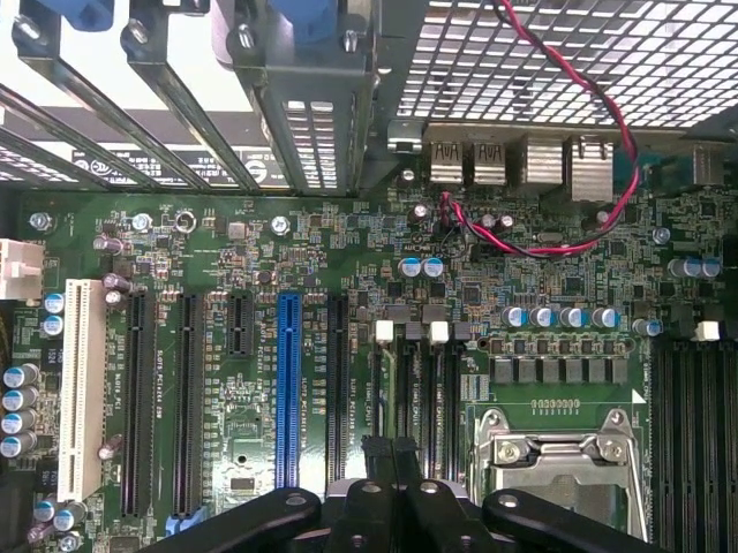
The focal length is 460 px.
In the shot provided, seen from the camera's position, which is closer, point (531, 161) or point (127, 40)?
point (127, 40)

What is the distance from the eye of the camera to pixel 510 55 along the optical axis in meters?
0.121

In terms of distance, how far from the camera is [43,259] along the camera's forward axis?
0.622 feet

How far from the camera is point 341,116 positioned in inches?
4.42

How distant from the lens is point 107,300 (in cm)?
18.0

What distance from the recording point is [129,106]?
0.111 m

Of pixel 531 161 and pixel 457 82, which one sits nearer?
pixel 457 82

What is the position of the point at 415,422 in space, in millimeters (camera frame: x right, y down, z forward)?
(20, 60, 195)

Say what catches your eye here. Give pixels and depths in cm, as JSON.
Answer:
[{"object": "motherboard", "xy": [232, 242], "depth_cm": 19.5}]

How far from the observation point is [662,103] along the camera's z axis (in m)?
0.148

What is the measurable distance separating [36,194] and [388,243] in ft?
0.497

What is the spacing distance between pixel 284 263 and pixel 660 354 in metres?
0.172

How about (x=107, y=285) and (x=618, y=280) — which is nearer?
(x=107, y=285)

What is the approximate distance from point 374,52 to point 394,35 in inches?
0.86

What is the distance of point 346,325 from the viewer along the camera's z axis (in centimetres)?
19.5

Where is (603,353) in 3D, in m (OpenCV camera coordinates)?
(0.105, 0.032, 0.201)

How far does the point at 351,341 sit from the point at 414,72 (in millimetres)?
110

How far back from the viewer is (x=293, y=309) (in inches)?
7.50
